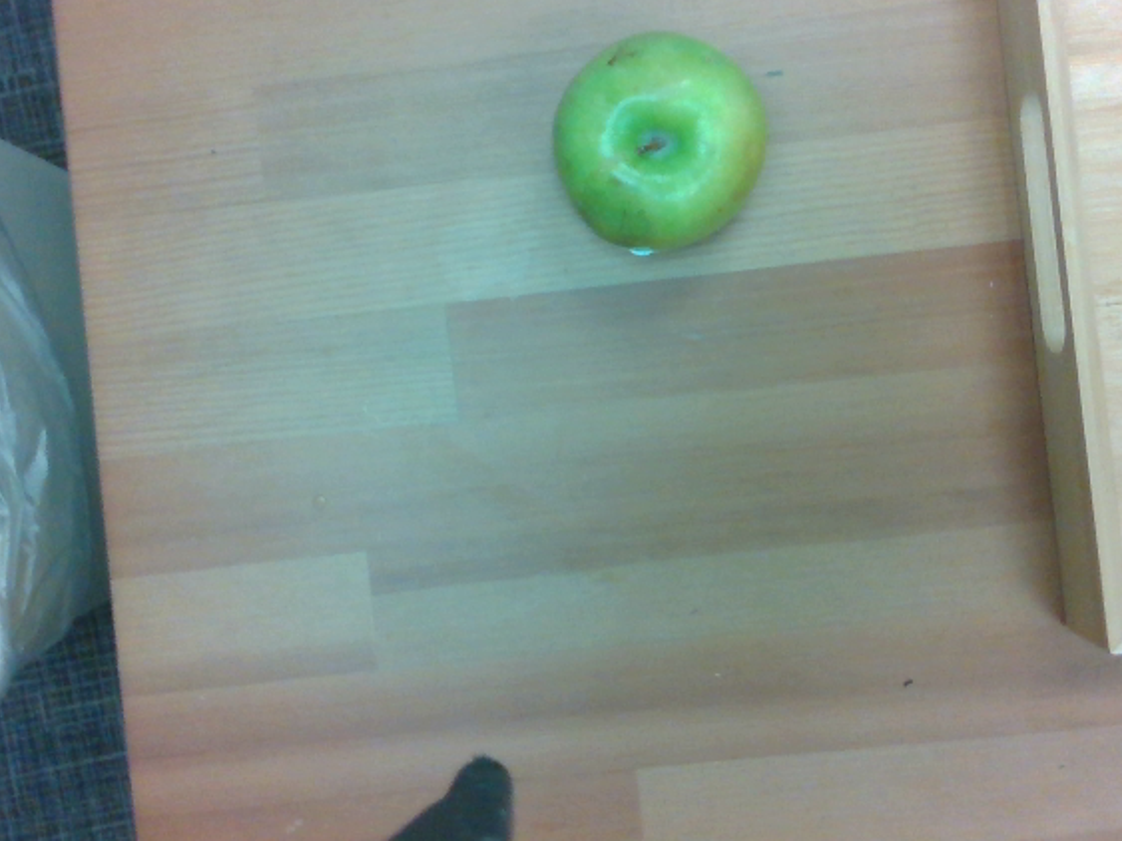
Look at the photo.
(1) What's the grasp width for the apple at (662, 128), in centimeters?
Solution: The apple at (662, 128): about 6.5 centimeters.
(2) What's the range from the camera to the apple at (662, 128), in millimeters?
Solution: 362 millimeters.
